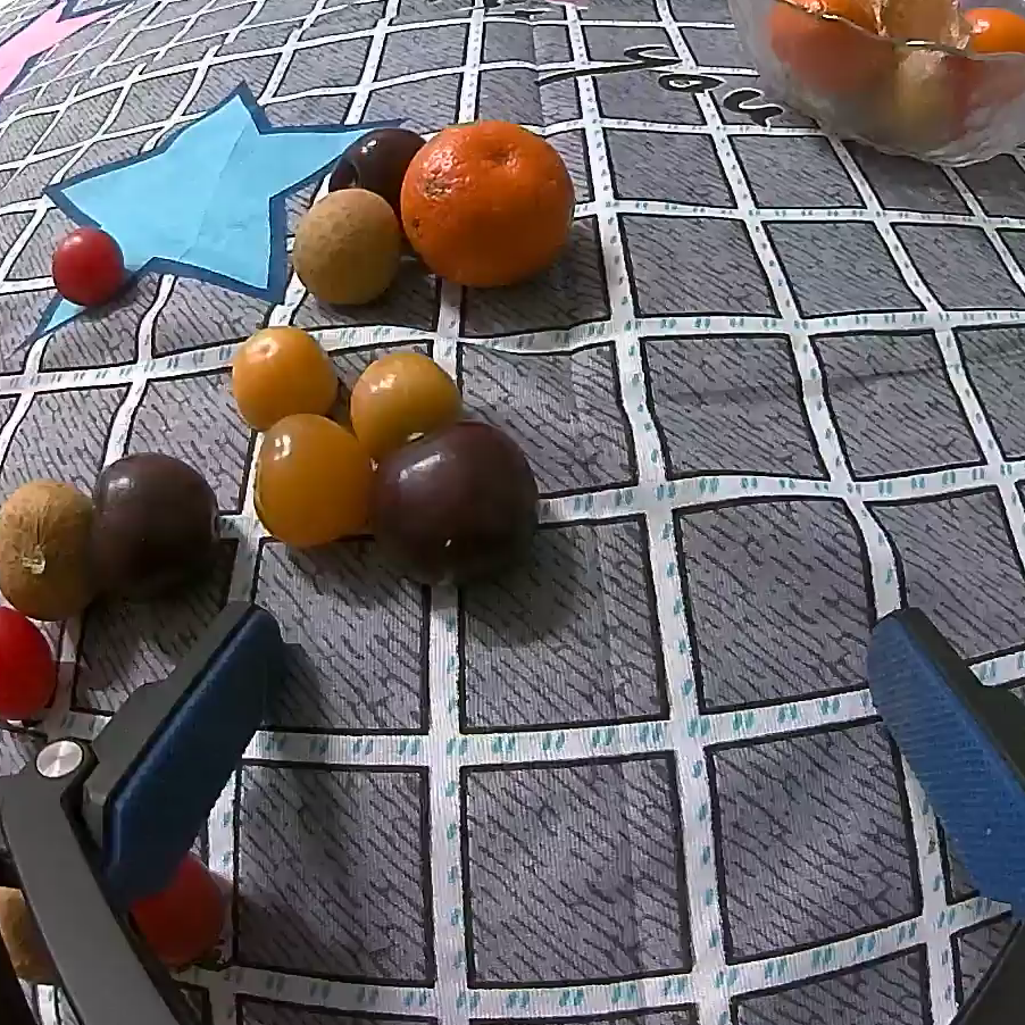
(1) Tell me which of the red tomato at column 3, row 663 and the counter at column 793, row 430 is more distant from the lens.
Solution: The counter
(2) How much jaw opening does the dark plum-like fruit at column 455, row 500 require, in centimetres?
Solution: 2.8 cm
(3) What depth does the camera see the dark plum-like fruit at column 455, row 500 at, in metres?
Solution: 0.109 m
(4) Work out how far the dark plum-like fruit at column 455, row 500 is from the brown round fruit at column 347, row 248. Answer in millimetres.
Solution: 68 mm
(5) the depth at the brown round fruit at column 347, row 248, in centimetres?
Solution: 14.5 cm
